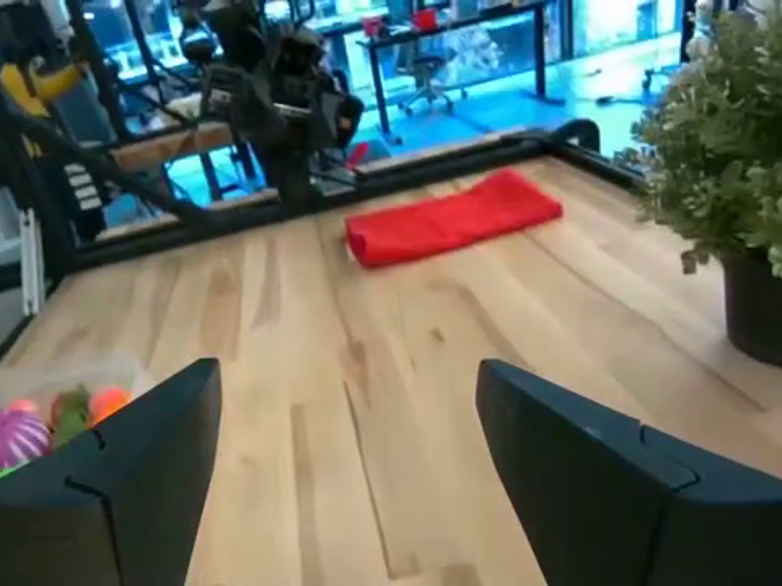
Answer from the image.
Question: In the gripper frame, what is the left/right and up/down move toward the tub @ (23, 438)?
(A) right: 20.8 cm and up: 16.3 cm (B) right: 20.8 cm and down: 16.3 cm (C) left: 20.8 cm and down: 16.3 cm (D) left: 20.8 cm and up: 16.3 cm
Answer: C

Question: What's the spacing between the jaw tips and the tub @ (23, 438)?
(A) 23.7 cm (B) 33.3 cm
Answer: B

